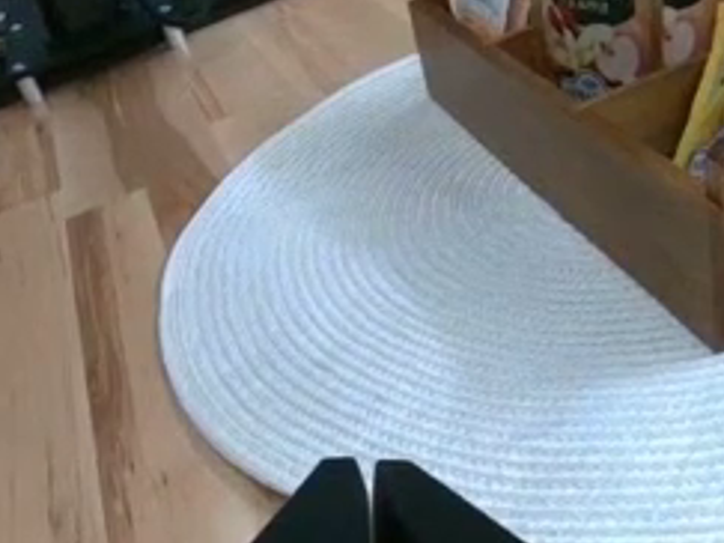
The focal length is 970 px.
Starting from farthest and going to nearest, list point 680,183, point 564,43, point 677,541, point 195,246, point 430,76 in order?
point 430,76 → point 195,246 → point 564,43 → point 680,183 → point 677,541

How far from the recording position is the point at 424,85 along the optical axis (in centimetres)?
49.9

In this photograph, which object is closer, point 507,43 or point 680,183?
point 680,183

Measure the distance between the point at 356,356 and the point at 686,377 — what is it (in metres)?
0.106

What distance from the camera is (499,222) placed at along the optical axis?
0.379 m

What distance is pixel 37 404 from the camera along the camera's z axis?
0.359 meters

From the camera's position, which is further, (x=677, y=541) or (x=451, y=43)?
(x=451, y=43)

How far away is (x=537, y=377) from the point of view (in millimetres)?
301

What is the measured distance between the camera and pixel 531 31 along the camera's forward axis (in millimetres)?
396

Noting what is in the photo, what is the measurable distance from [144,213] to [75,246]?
3.6 cm

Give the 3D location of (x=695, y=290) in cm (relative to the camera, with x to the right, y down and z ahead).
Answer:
(9.5, 0.6, 29.0)

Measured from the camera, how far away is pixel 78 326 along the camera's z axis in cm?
39.9

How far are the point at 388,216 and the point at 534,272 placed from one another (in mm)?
79

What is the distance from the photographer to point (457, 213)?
0.391 metres

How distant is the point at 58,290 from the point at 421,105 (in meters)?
0.192

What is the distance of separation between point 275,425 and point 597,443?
101 millimetres

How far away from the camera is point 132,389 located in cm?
35.2

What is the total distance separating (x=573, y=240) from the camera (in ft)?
1.166

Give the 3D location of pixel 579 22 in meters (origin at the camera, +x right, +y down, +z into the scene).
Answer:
(0.079, -0.091, 0.372)

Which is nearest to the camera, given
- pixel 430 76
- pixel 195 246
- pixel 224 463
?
pixel 224 463

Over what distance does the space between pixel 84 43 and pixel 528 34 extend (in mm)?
373

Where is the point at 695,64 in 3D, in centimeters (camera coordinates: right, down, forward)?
(11.0, -6.8, 33.7)

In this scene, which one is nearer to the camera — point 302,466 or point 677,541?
point 677,541
